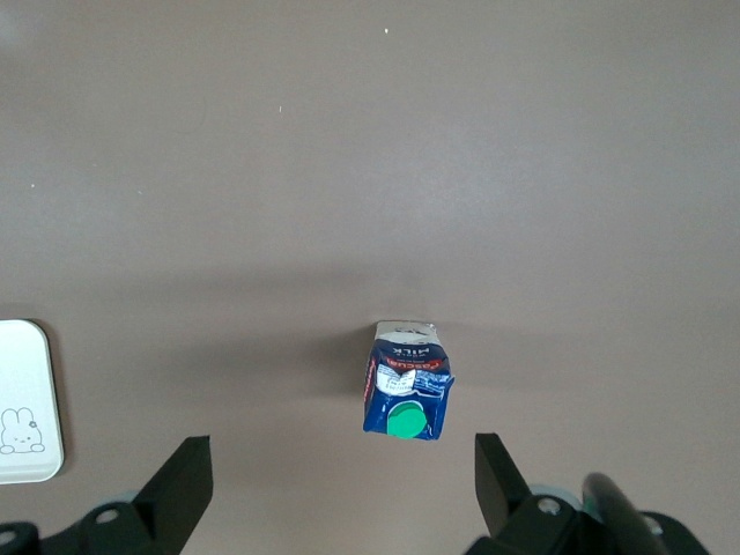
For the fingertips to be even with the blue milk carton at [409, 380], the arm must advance 20.7 cm.
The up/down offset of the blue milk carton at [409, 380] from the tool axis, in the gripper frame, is 5.0 cm down.
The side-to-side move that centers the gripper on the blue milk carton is 4.4 cm to the right.
